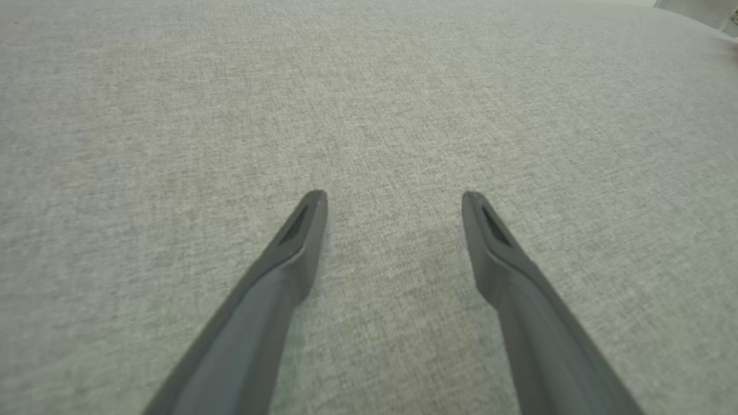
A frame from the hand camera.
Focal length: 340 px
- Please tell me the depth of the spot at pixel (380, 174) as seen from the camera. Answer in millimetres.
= 123
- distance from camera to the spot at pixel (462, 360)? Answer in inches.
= 3.6
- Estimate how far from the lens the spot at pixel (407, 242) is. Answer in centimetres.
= 10.8
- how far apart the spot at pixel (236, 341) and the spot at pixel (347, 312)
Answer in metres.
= 0.034
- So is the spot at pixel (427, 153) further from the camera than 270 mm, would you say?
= No.
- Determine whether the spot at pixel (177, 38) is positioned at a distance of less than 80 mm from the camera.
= No.
